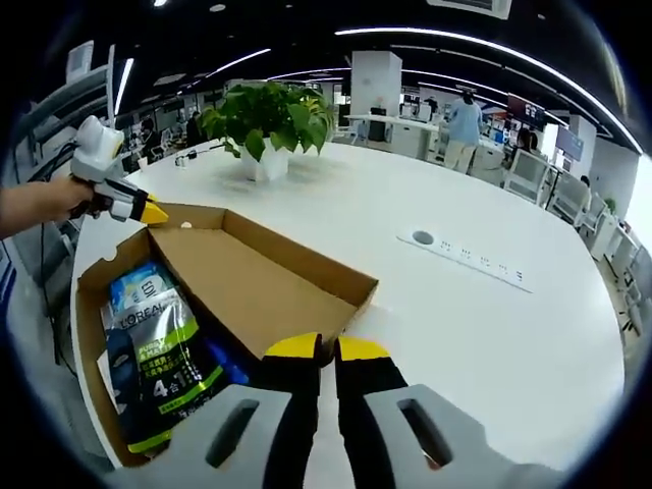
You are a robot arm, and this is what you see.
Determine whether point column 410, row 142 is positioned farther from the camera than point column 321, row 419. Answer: Yes
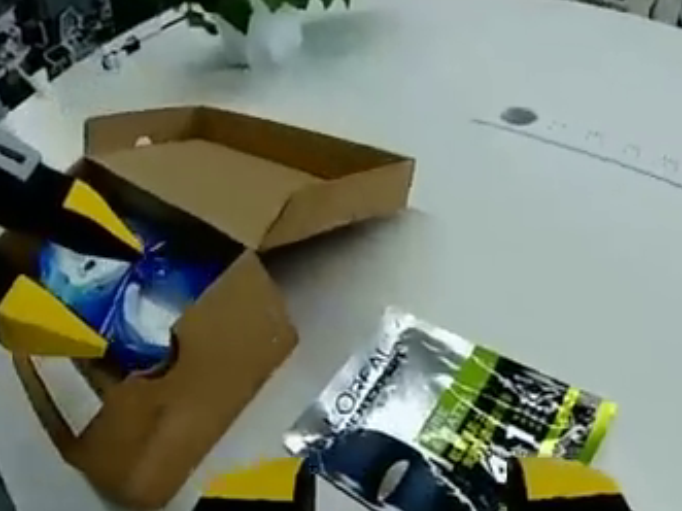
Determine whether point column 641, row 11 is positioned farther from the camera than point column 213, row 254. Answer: Yes
